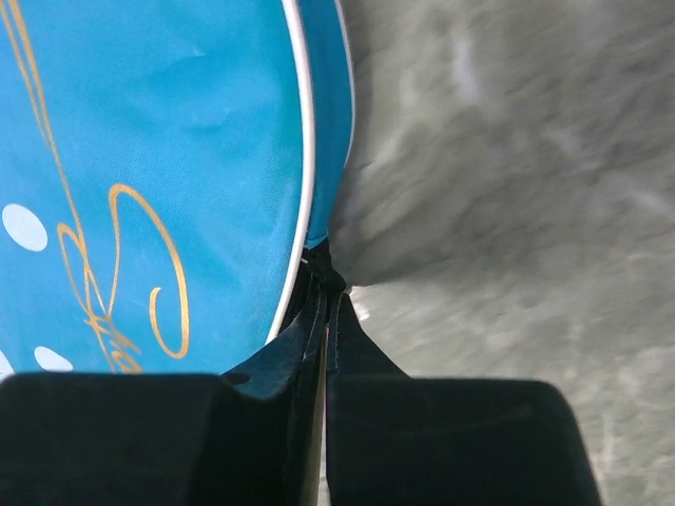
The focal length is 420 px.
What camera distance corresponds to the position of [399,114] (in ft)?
0.40

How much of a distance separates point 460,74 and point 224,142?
0.07 meters

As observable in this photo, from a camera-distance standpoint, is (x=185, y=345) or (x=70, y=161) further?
(x=185, y=345)

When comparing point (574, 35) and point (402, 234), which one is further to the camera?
point (402, 234)

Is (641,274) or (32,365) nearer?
(641,274)

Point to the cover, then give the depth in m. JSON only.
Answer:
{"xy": [157, 157], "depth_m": 0.146}

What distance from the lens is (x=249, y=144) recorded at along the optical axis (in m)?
0.13

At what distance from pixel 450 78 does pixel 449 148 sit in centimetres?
1.9

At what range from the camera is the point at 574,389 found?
151 millimetres

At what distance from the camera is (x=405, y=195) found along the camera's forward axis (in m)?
0.13

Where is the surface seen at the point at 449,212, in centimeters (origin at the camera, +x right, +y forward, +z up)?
(3.3, 13.1, 1.2)

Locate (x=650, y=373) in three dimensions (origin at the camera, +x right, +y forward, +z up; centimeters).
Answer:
(10.3, 13.8, -4.1)

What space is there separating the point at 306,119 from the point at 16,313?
0.21 meters

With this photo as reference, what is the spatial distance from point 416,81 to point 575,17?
0.04 metres

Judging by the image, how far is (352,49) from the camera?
11.6cm

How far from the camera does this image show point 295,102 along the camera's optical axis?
11.9 centimetres

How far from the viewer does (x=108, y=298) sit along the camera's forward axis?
19.2 cm

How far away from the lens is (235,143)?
0.13 meters
